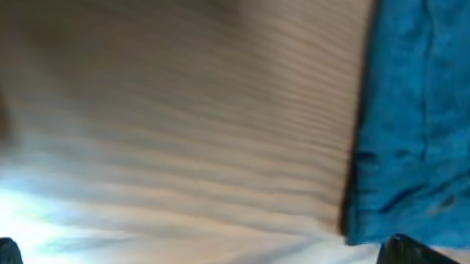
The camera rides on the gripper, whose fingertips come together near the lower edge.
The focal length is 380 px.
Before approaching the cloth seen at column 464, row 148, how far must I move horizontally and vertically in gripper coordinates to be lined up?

189 mm to the right; 64 mm down

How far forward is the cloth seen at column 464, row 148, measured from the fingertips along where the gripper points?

164 mm

